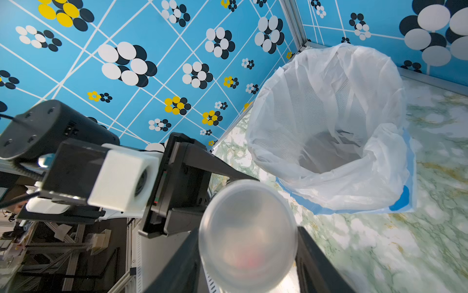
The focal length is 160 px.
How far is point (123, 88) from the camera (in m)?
0.543
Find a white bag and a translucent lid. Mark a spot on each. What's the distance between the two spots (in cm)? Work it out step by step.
White bag: at (325, 139), depth ≈ 47.2 cm
Translucent lid: at (247, 235), depth ≈ 9.1 cm
Offset across the image ≈ 24.2 cm
Depth offset = 47.2 - 9.1 = 38.1 cm
Distance = √(offset across the image² + depth offset²) = √(24.2² + 38.1²) = 45.1 cm
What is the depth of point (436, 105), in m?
0.390
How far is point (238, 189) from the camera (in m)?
0.091
